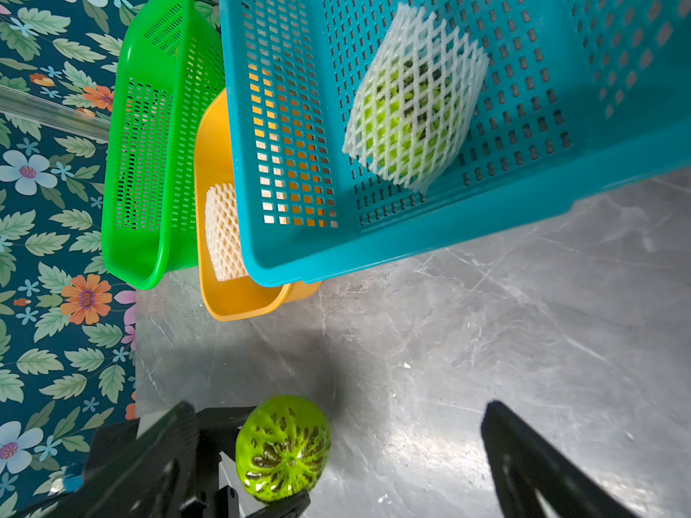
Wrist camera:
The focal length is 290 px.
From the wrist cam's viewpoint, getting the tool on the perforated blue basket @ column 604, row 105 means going up.
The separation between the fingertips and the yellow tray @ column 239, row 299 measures 28.0 centimeters.
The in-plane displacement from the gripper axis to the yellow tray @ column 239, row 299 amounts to 11.4 centimeters to the left and 11.6 centimeters down.
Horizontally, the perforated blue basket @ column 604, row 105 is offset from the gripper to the right.
